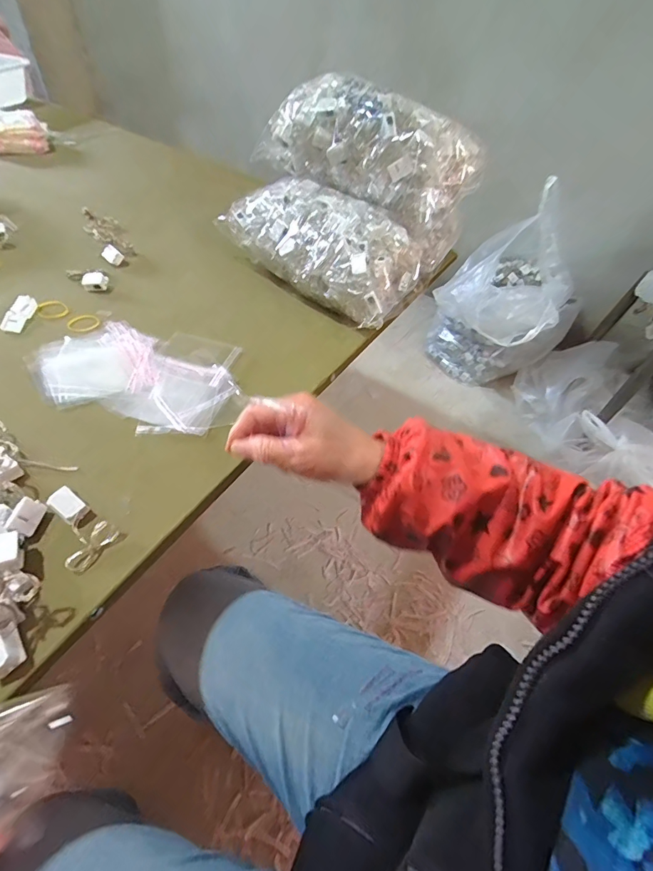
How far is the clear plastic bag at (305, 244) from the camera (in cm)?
55.7
